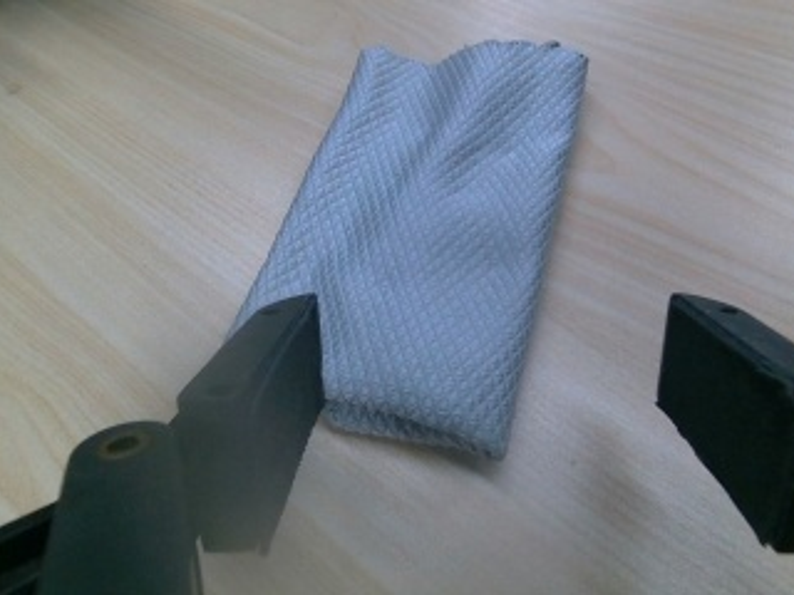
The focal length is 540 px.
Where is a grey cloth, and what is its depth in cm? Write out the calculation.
Location: (413, 241)
Opposite edges: (293, 203), (543, 257)
Apparent size = sqrt((543 - 293)^2 + (257 - 203)^2) = 256 px
Actual size: about 7.3 cm
Distance from the camera = focal length * actual size / apparent size = 540 * 7.3 / 256 = 15.4 cm
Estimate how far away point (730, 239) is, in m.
0.153
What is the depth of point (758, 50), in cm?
19.4
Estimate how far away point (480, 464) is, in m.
0.125
